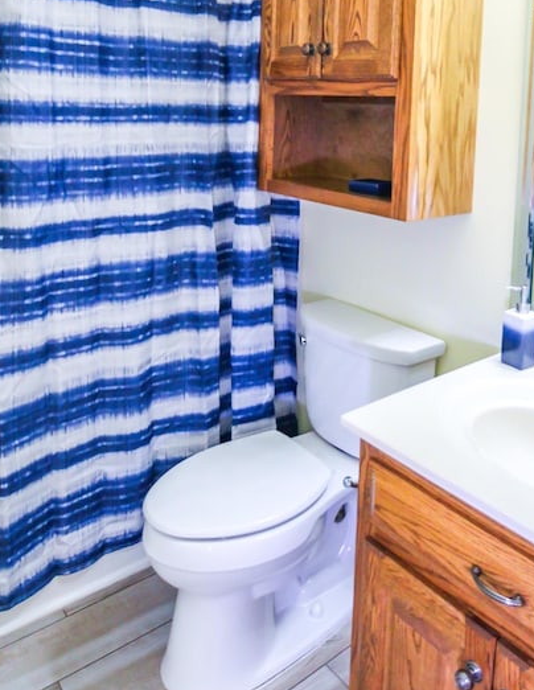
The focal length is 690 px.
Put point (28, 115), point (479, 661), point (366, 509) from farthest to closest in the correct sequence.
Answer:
1. point (28, 115)
2. point (366, 509)
3. point (479, 661)

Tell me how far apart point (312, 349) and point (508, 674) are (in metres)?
1.05

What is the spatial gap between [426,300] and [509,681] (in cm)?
98

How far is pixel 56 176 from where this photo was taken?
68.6 inches

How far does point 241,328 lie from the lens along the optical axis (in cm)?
211

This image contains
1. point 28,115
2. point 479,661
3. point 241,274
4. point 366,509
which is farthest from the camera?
point 241,274

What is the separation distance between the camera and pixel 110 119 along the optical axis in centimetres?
178

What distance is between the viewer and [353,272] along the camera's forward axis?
80.4 inches

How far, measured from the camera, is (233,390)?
84.7 inches

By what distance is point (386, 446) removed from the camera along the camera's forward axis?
3.97 feet

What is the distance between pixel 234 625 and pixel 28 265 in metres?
1.03

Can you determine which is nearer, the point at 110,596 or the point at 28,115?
the point at 28,115

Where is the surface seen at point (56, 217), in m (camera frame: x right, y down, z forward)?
(-0.54, -0.33, 1.77)

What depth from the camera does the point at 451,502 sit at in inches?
44.3

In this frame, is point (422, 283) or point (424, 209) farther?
point (422, 283)

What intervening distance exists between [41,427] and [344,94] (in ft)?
3.81

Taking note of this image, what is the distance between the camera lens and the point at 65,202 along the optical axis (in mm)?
1770

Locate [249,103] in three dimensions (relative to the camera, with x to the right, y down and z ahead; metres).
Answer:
(-0.05, -0.69, 1.92)

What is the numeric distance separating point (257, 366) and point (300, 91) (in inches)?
33.5

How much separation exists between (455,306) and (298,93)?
2.26 feet

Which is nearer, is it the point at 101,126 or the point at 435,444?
the point at 435,444

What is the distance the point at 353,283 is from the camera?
2.05 metres

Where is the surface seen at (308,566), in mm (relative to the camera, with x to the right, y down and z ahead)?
(124, 633, 2050)
